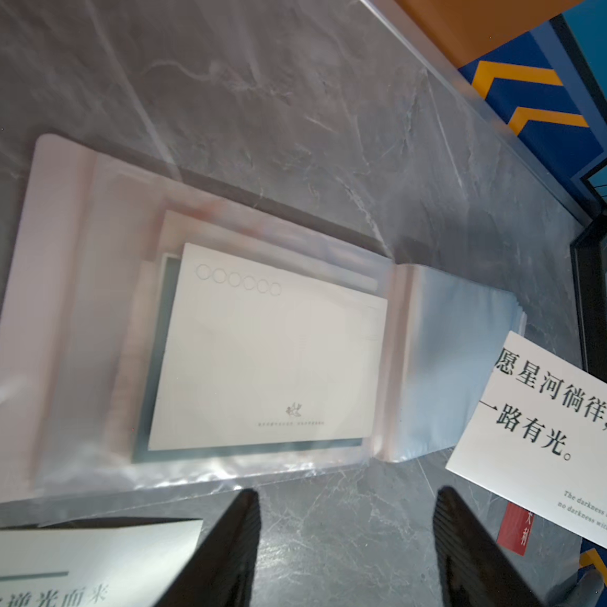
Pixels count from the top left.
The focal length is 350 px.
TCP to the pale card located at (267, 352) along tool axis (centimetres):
10.5
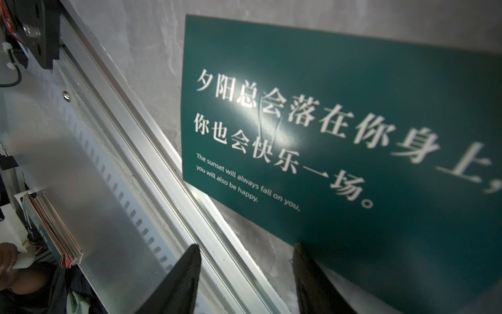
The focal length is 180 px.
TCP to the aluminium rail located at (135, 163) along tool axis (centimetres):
7.1
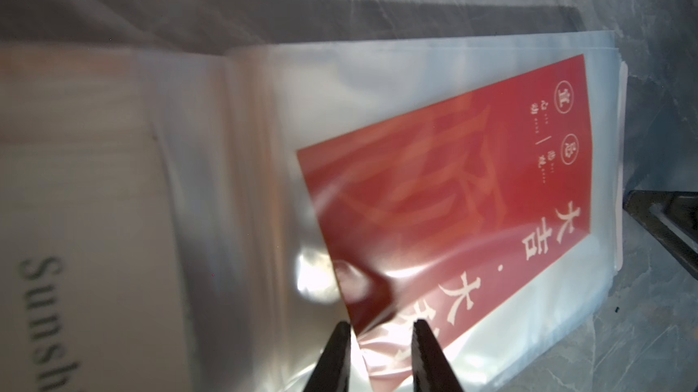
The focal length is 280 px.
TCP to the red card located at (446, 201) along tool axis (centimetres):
3.0
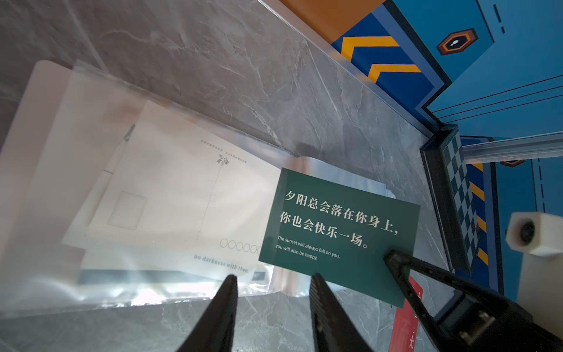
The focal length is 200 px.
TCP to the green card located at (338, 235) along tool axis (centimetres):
9.0
